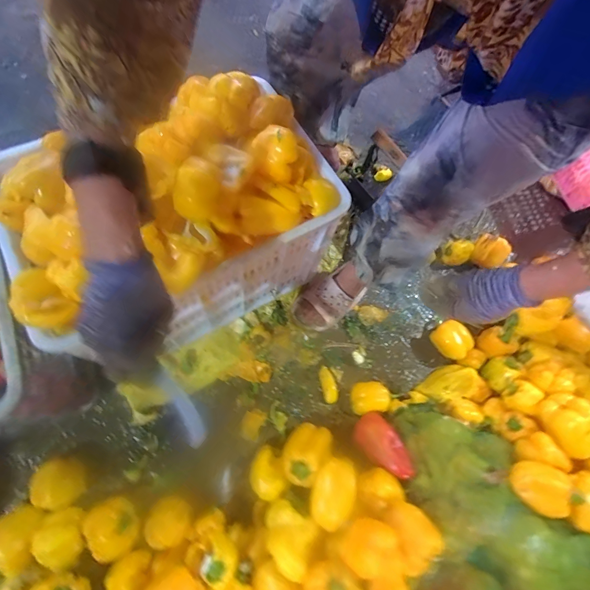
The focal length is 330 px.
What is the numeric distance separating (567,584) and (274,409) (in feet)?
1.794

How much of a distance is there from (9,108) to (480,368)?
125.4 centimetres

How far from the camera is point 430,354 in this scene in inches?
31.94

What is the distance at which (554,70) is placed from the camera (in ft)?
0.718

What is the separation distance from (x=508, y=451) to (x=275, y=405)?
0.455 metres

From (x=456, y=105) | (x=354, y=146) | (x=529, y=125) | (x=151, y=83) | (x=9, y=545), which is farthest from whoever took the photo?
(x=354, y=146)

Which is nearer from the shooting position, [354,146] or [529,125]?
[529,125]

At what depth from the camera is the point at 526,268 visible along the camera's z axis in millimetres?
371

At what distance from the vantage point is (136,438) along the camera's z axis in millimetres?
652

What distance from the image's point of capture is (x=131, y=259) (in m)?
0.270

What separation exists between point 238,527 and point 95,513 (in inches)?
9.85

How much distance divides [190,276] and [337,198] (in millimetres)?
268

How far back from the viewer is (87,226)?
26.8cm

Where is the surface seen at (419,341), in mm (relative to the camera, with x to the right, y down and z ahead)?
(296, 110, 814)

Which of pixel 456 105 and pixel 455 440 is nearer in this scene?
pixel 456 105

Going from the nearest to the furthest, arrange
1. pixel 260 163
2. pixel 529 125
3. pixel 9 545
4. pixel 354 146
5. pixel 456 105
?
pixel 529 125 → pixel 456 105 → pixel 260 163 → pixel 9 545 → pixel 354 146

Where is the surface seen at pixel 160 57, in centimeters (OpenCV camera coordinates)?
(-11.4, -20.2, 27.4)

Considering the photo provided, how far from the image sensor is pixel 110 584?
54.8 cm

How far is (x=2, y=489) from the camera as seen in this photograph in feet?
2.218

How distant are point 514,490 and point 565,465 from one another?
11.5 cm

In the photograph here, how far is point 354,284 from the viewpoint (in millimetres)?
771

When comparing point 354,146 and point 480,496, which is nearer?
point 480,496

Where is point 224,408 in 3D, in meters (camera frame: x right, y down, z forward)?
(-0.149, 0.237, 0.696)
